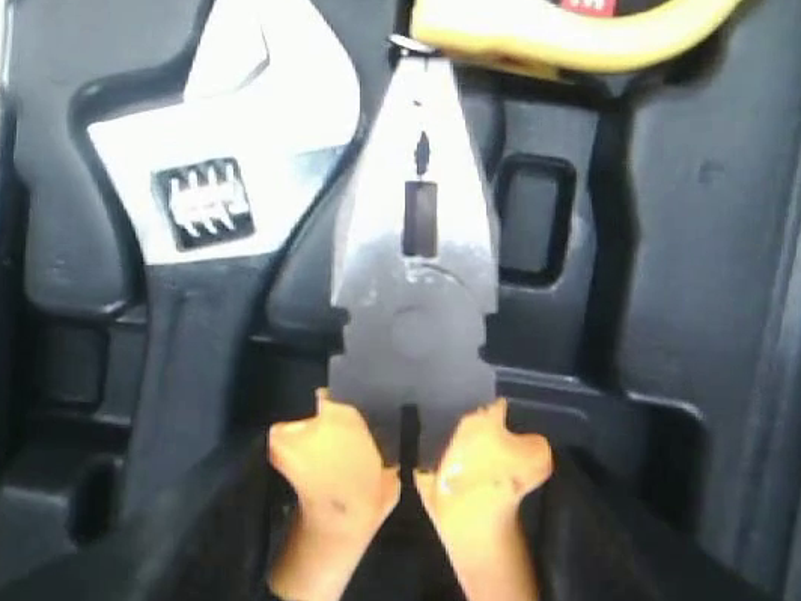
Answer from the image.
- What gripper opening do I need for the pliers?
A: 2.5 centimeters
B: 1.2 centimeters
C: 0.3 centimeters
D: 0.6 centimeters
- A
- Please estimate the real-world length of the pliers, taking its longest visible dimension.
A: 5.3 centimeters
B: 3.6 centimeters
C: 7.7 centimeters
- A
